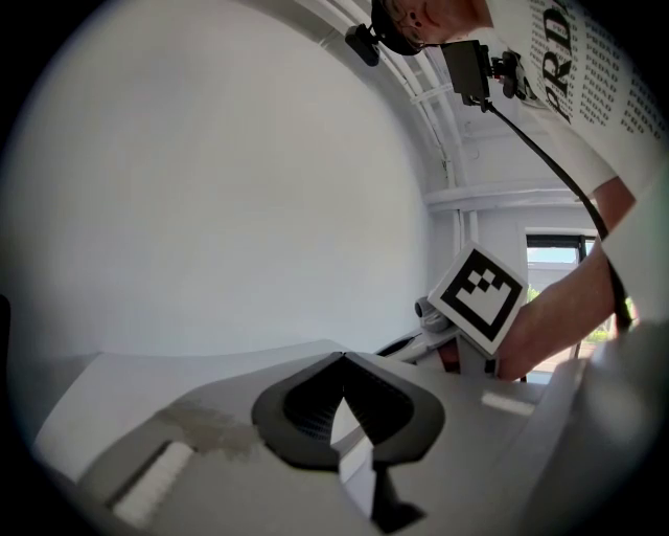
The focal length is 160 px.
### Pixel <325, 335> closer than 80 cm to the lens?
Yes.

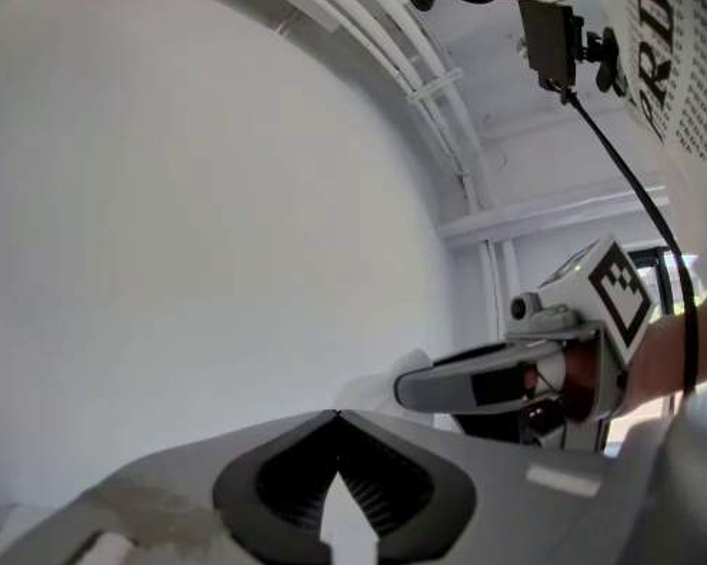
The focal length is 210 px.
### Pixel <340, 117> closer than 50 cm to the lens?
No.

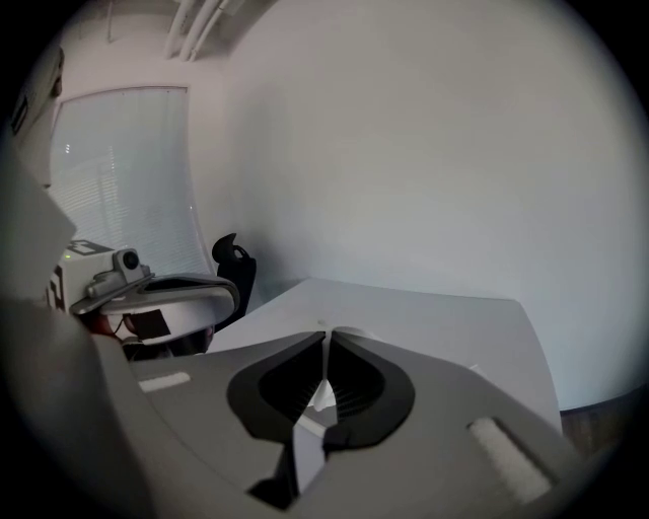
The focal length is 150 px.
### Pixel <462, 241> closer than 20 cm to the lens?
No.

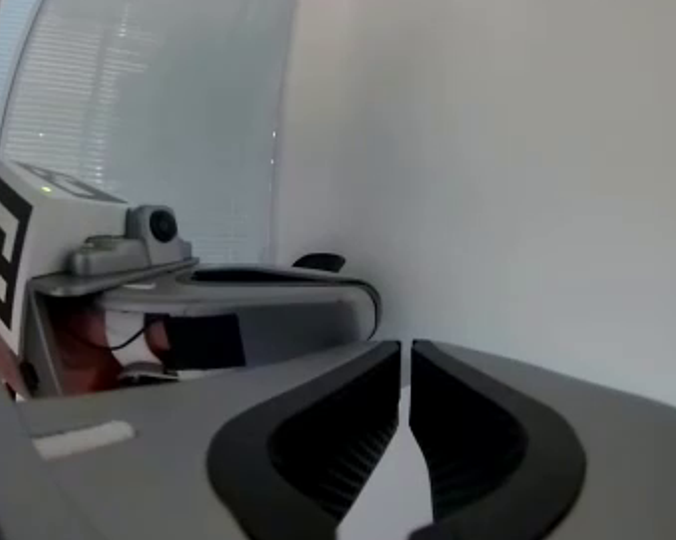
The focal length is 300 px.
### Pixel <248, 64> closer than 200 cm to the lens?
Yes.

